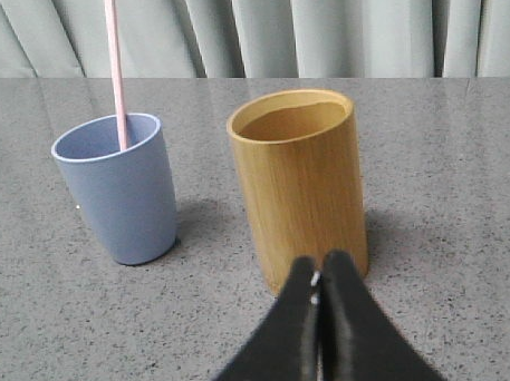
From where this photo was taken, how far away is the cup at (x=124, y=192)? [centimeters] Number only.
39.8
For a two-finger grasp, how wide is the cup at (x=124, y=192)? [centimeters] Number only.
6.9
